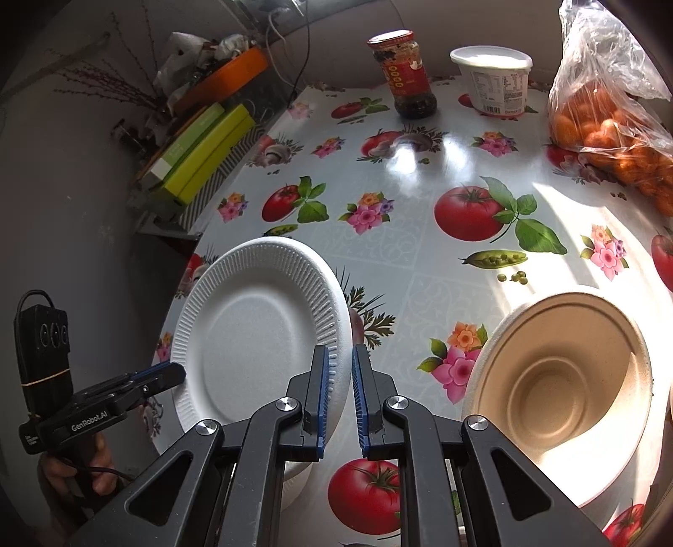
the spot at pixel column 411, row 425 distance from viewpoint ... 6.5 centimetres
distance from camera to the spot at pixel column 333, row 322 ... 13.1 centimetres
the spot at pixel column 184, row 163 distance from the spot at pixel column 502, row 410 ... 61.4 centimetres
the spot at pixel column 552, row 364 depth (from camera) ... 12.3 centimetres
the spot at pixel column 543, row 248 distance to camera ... 16.4 centimetres
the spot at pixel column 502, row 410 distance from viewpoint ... 12.4 centimetres
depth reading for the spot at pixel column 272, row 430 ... 6.5 centimetres
